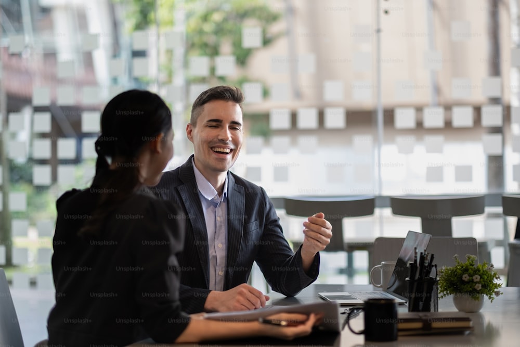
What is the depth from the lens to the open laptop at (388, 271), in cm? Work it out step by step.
Edge pixels: (331, 301), (429, 234)
True size across the line of sight ≈ 36.9 cm
Apparent size = sqrt((429 - 331)^2 + (301 - 234)^2) = 119 px
Focal length ≈ 1110 px
Distance from the camera = focal length * true size / apparent size = 1110 * 36.9 / 119 = 344.2 cm
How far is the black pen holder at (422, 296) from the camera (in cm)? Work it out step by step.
Edge pixels: (423, 278), (422, 312)
True size across the line of sight ≈ 9.9 cm
Apparent size = sqrt((423 - 422)^2 + (312 - 278)^2) = 34 px
Distance from the camera = focal length * true size / apparent size = 1110 * 9.9 / 34 = 323.2 cm
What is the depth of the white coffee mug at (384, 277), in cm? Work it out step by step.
Edge pixels: (382, 261), (383, 290)
True size across the line of sight ≈ 9.3 cm
Apparent size = sqrt((383 - 382)^2 + (290 - 261)^2) = 29 px
Distance from the camera = focal length * true size / apparent size = 1110 * 9.3 / 29 = 356.0 cm
